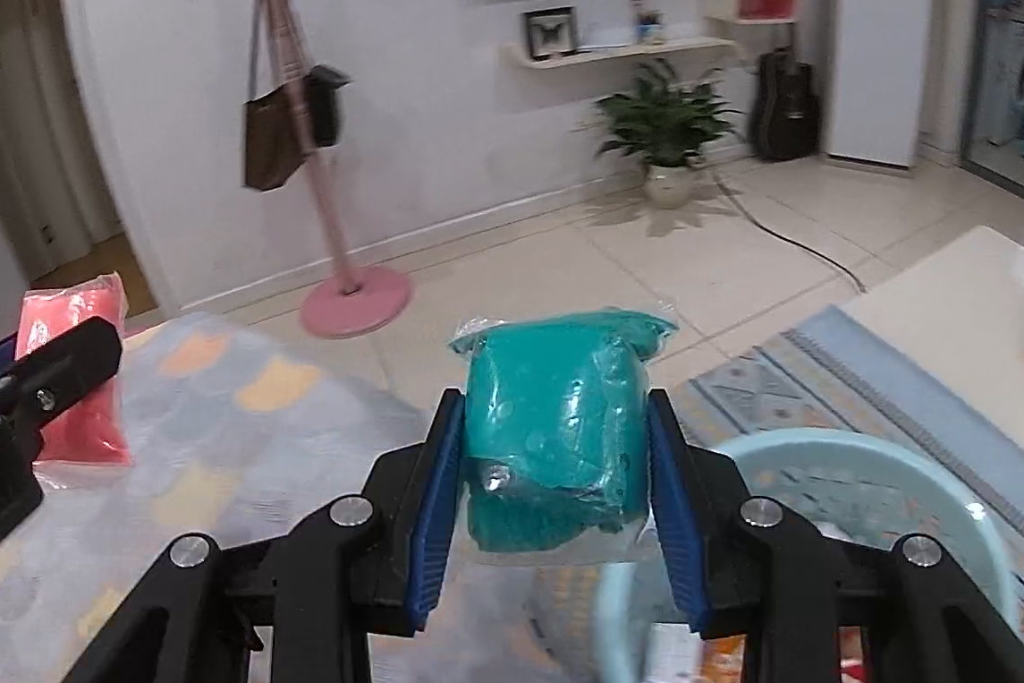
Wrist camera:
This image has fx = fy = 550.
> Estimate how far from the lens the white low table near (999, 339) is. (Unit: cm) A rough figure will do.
approx. 73 cm
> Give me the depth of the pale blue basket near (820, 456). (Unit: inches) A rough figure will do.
approx. 14 in
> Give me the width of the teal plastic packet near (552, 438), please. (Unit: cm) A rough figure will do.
approx. 3 cm
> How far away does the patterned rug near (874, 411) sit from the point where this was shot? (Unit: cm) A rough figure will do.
approx. 66 cm
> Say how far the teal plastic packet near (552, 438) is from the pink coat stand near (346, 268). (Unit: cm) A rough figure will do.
approx. 167 cm
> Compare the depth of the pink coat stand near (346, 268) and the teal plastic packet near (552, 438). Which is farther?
the pink coat stand
